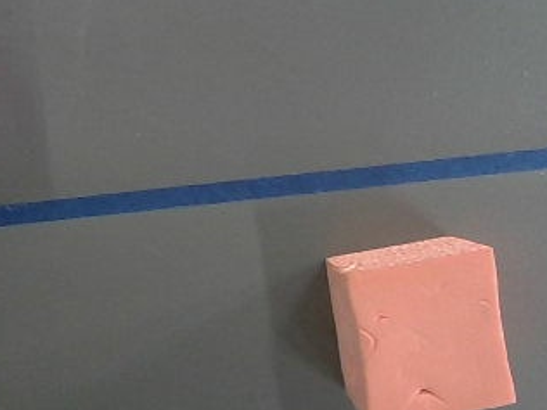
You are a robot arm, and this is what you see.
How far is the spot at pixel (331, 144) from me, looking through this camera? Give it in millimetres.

about 369 mm

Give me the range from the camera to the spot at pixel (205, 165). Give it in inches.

about 14.4 in

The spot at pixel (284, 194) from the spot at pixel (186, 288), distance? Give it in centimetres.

about 6.2 cm

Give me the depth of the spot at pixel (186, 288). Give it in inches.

about 14.4 in

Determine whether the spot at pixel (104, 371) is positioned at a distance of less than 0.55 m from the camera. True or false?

true

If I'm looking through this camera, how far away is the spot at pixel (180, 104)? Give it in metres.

about 0.365 m

